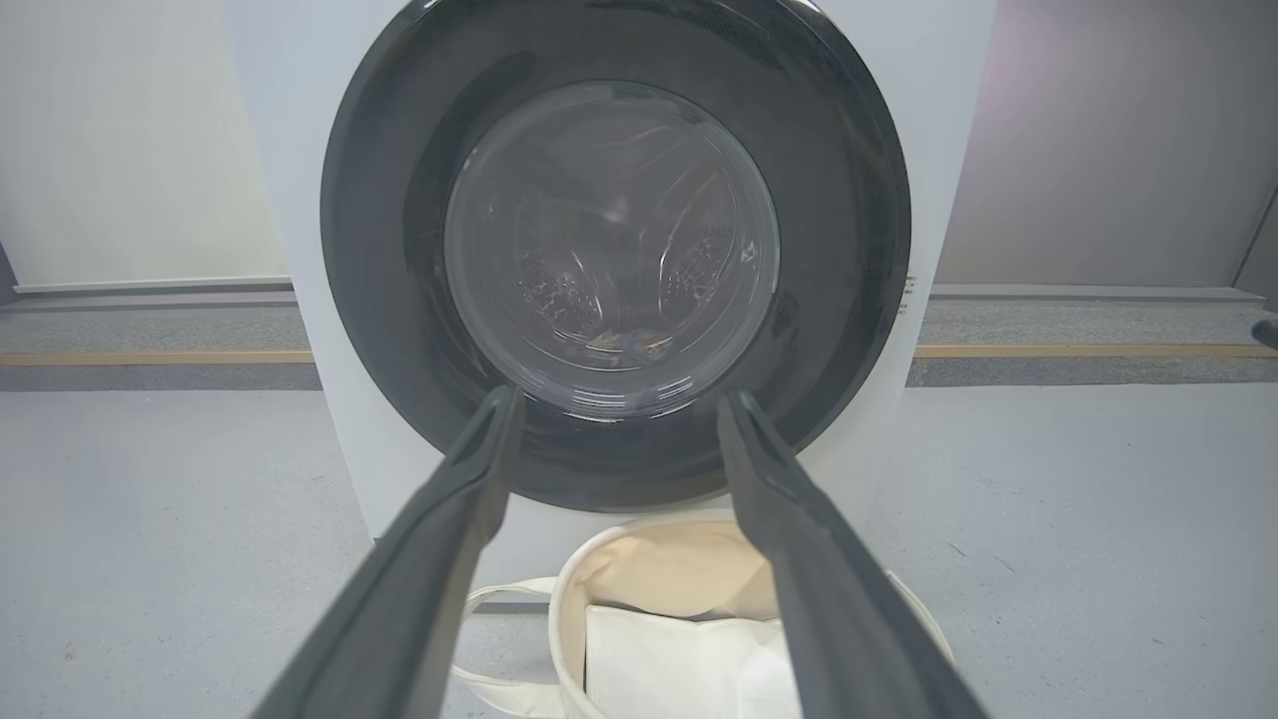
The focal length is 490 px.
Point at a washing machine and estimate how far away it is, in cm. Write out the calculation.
Position in the image: (614, 191)
Edges: (297, 292), (928, 292)
Size in the image = 928 − 297 = 631 px
True size ≈ 59.1 cm
Depth = focal length × true size ÷ size in the image = 490 × 59.1 ÷ 631 = 45.9 cm
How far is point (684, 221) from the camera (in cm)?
46.1
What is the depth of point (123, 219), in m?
1.389
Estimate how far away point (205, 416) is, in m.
1.213
